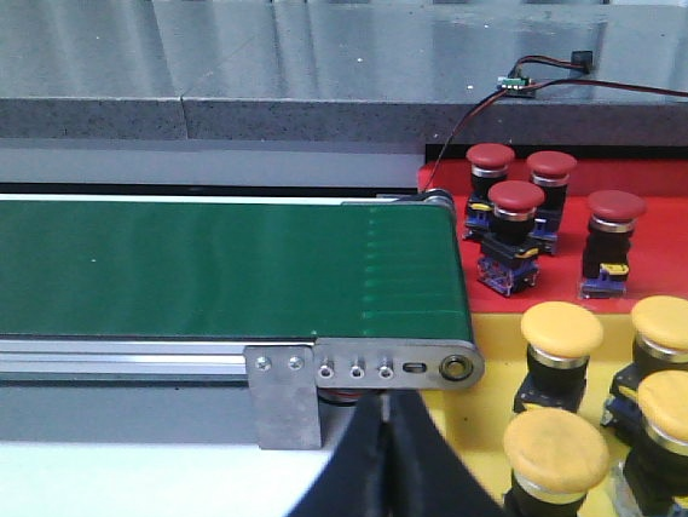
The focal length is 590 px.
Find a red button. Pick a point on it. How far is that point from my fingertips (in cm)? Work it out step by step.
Where the fingertips would meet: at (398, 440), depth ≈ 11.7 cm
Red button: at (611, 205), depth ≈ 39.4 cm
Forward = object depth − fingertip depth = 39.4 − 11.7 = 27.7 cm
Right of the fingertips ≈ 14.7 cm
Down from the fingertips ≈ -7.9 cm
Straight-line distance = √(forward² + right² + down²) = √(27.7² + 14.7² + (-7.9)²) = 32.3 cm
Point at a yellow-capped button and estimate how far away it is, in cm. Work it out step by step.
Pixel: (562, 329)
Edge pixels: (521, 329), (602, 329)
Apparent span = 602 − 521 = 81 px
True span ≈ 3.7 cm
Depth = focal length × true span / apparent span = 590 × 3.7 / 81 = 27.0 cm
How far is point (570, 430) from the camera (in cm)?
22.6
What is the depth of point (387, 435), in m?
0.094
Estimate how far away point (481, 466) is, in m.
0.308
